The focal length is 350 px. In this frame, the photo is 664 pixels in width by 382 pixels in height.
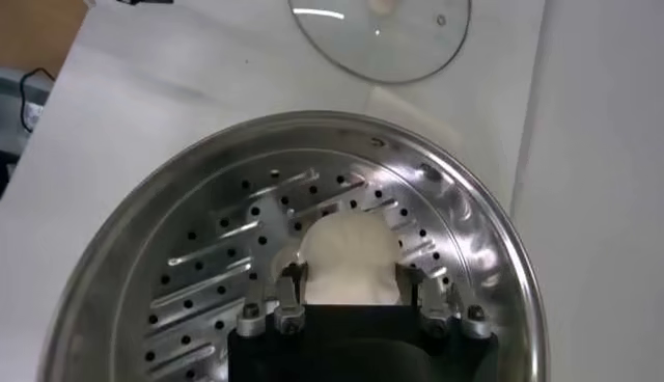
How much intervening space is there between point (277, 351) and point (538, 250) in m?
0.483

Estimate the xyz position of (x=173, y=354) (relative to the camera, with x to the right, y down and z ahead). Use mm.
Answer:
(-114, 112, 241)

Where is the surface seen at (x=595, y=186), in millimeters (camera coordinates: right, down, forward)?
(408, -14, 537)

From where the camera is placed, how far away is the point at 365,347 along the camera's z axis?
0.135 m

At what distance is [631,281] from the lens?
52.9 cm

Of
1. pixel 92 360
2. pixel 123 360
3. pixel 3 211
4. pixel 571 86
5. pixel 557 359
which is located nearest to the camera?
pixel 92 360

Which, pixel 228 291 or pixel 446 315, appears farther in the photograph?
pixel 228 291

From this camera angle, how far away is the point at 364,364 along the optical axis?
12.5cm

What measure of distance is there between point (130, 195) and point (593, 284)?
612mm

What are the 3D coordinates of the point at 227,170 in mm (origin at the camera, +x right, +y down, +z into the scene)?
(-83, -19, 262)

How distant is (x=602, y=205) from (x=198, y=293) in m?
0.595

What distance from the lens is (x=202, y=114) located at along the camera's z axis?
414 mm

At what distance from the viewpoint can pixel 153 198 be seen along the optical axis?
19.3 cm

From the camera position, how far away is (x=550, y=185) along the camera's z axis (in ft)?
1.700

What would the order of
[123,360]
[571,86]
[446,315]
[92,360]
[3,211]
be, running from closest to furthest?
[446,315] → [92,360] → [123,360] → [3,211] → [571,86]

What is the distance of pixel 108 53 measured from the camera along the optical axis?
0.397m

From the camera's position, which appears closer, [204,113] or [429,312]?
[429,312]

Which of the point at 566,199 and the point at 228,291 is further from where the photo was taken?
the point at 566,199

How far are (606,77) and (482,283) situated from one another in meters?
0.529

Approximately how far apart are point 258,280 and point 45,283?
0.859 feet

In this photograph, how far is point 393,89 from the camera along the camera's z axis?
48.5 centimetres

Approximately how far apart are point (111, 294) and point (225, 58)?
31.9 cm

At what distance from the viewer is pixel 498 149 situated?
514 mm
